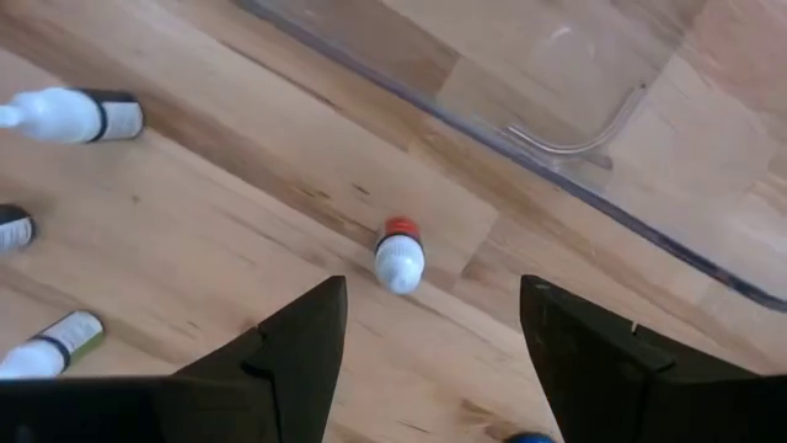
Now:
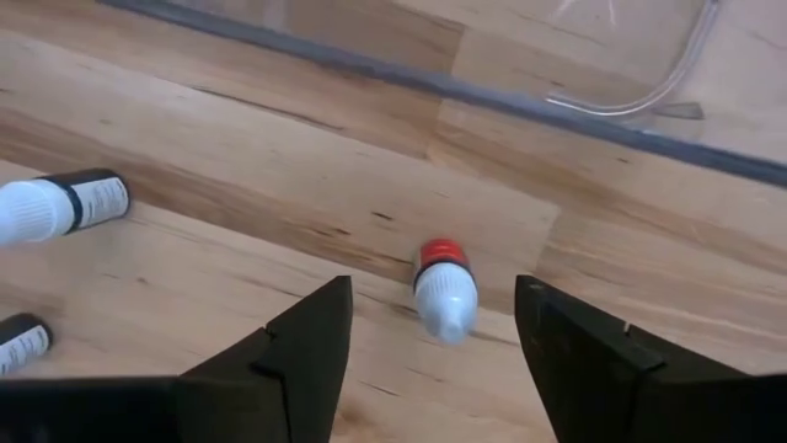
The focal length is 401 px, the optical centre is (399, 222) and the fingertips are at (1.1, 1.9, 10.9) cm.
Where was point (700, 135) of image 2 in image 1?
[608, 182]
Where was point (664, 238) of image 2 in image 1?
[572, 254]
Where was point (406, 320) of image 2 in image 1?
[360, 278]
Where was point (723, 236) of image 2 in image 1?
[613, 263]
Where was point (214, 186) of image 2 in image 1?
[221, 131]
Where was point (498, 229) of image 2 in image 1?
[450, 219]
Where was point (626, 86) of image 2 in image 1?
[567, 132]
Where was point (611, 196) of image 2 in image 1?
[540, 212]
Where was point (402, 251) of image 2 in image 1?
[370, 221]
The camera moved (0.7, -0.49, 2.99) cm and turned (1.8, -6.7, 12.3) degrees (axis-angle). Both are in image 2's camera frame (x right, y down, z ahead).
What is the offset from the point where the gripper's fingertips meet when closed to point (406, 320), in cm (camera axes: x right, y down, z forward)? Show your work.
Match in image 1: (360, 278)
Lens distortion: small
With the camera's turn undone = (360, 278) rotated by (-1.8, 6.7, -12.3) degrees = (421, 293)
Shift in y = 293 - 320 = -27 px
Pixels from centre = 293 - 222 = 71 px
Depth = (focal length × move down - pixels from centre × move ahead) / shift = (401 × (-0.49) - 71 × 2.99) / (-27) = (-196.49 - 212.29) / (-27) = -408.78 / (-27) = 15.1 cm
Right of the camera = (x - centre x) × depth / focal length = (406 - 399) × 15.1 / 401 = 0.3 cm
Down from the camera = (y - centre y) × depth / focal length = (320 - 222) × 15.1 / 401 = 3.7 cm
From the fingertips = (right, down, depth) - fingertips = (0.3, 3.7, 15.1) - (1.1, 1.9, 10.9) = (-0.8, 1.8, 4.2) cm
Between the fingers? no
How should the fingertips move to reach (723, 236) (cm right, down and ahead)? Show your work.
Match in image 1: (613, 263)
Lens distortion: small
With the camera's turn undone = (613, 263) rotated by (-1.8, 6.7, -12.3) degrees = (683, 224)
Shift in x = 683 - 723 = -40 px
Pixels from centre = 683 - 399 = 284 px
Depth = (focal length × move right - pixels from centre × move ahead) / shift = (401 × 0.7 - 284 × 2.99) / (-40) = (280.7 - 849.16) / (-40) = -568.46 / (-40) = 14.2 cm
Right of the camera = (x - centre x) × depth / focal length = (723 - 399) × 14.2 / 401 = 11.5 cm
Down from the camera = (y - centre y) × depth / focal length = (236 - 222) × 14.2 / 401 = 0.5 cm
From the fingertips = (right, down, depth) - fingertips = (11.5, 0.5, 14.2) - (1.1, 1.9, 10.9) = (10.4, -1.4, 3.3) cm
Between the fingers? no
